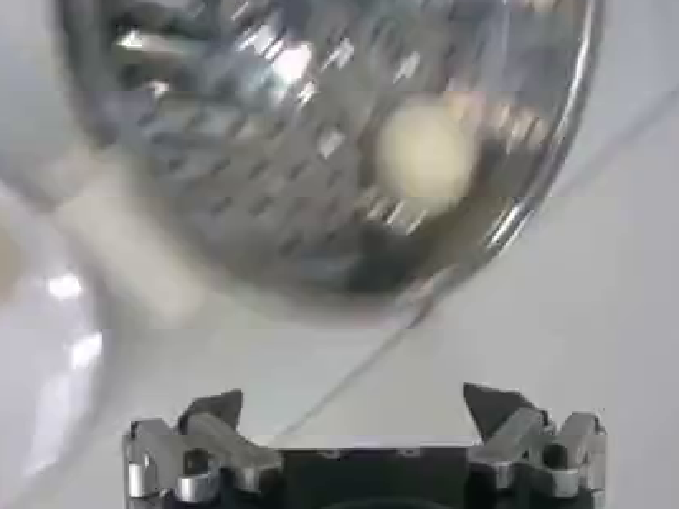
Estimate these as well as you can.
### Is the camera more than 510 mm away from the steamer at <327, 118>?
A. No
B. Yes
A

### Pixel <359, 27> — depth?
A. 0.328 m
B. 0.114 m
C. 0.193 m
A

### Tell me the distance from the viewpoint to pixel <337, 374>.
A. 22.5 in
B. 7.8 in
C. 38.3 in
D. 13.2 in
A

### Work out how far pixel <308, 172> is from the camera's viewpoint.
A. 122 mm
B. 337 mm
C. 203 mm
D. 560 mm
B

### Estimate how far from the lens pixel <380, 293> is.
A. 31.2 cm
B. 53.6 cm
A

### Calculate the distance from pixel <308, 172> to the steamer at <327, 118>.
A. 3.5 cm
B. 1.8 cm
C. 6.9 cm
A

